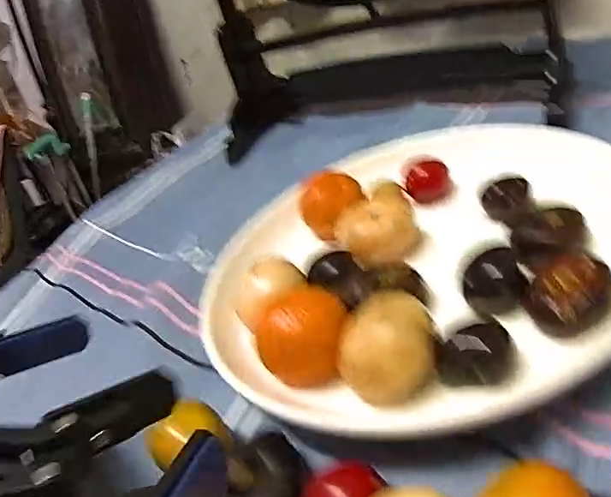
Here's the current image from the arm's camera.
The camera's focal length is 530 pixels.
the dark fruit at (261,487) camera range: 19 cm
